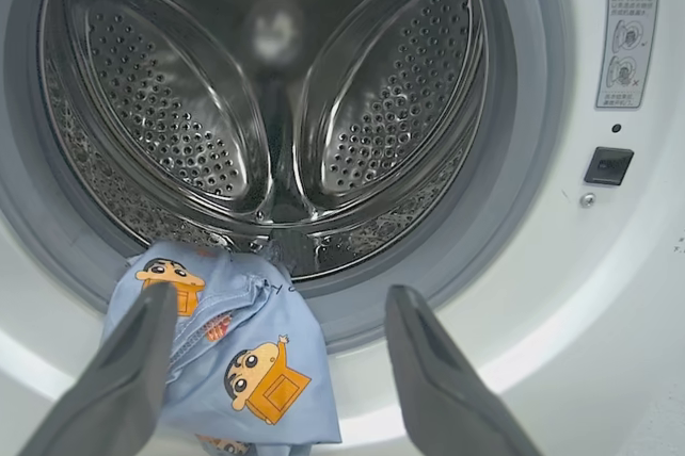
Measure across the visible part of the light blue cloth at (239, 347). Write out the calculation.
Real size ≈ 12.3 cm
Edges: (173, 427), (292, 285)
Apparent size = √((292 - 173)² + (427 - 285)²) = 185 px
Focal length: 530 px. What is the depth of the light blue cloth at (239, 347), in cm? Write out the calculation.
Distance = focal length · real size / apparent size = 530 · 12.3 / 185 = 35.2 cm
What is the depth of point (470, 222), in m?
0.325
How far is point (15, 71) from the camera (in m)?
0.278
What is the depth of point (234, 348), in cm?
34.3
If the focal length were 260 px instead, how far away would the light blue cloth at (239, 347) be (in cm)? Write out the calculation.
Distance = focal length · real size / apparent size = 260 · 12.3 / 185 = 17.3 cm
